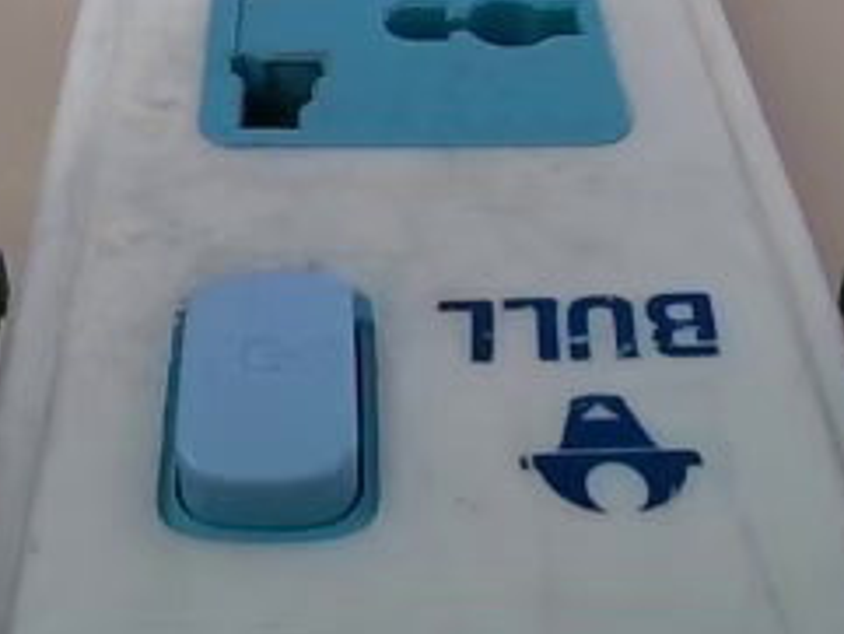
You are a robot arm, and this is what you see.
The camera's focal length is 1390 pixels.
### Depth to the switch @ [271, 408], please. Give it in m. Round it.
Close to 0.08 metres.

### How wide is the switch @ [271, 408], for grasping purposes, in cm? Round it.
1 centimetre

